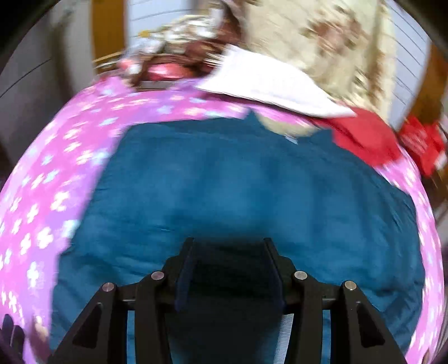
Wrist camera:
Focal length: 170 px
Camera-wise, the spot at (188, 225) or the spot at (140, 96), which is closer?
the spot at (188, 225)
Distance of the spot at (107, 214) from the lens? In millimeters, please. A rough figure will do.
140 mm
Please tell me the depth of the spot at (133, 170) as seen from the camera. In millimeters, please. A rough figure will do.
165 mm
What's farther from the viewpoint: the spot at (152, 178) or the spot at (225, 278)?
the spot at (152, 178)
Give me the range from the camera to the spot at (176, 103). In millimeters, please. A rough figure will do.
374 mm
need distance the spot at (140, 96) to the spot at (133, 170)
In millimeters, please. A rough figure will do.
391 mm
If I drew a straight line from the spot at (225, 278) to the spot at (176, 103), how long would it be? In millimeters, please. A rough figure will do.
409 mm
